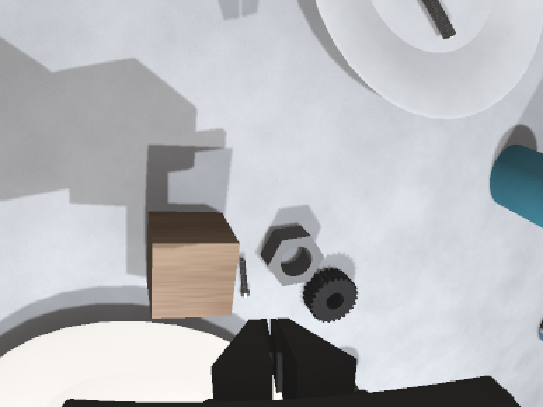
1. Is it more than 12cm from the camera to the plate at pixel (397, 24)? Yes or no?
yes
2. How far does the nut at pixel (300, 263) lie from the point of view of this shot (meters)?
~0.275m
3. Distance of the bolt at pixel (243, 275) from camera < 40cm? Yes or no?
yes
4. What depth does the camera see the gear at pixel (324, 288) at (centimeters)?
~27.8cm
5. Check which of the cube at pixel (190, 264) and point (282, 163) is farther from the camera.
point (282, 163)
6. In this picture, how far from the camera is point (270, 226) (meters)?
~0.267m
